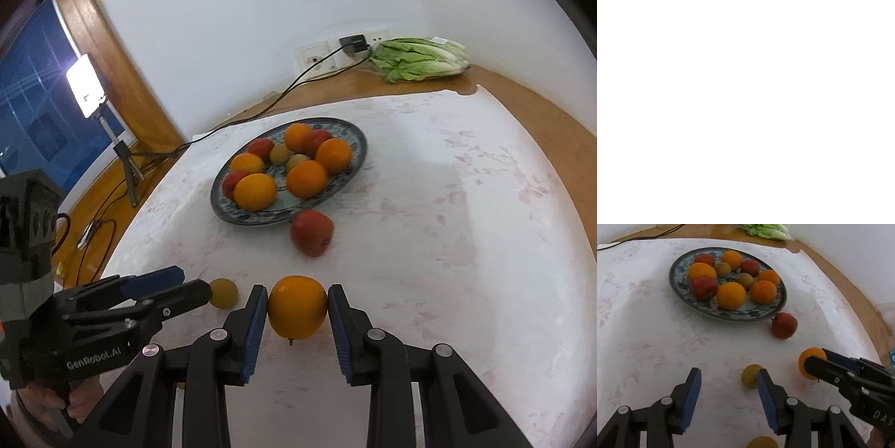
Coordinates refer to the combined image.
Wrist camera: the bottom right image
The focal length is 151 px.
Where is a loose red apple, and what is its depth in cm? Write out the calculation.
Pixel: (783, 325)
Endpoints: (781, 339), (787, 313)
Size in pixels = √((787 − 781)² + (339 − 313)²) = 27 px
Actual size ≈ 3.3 cm
Depth = focal length × actual size / size in pixels = 151 × 3.3 / 27 = 18.5 cm
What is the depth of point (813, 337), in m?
0.20
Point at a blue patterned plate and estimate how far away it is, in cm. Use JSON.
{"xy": [680, 287], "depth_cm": 18.2}
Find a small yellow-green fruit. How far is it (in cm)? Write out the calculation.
Pixel: (751, 375)
Endpoints: (745, 387), (755, 364)
Size in pixels = √((755 − 745)² + (387 − 364)²) = 25 px
Actual size ≈ 2.4 cm
Depth = focal length × actual size / size in pixels = 151 × 2.4 / 25 = 14.5 cm
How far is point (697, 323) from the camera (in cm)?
17.2
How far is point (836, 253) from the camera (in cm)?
44.4
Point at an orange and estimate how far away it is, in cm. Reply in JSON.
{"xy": [807, 353], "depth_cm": 13.7}
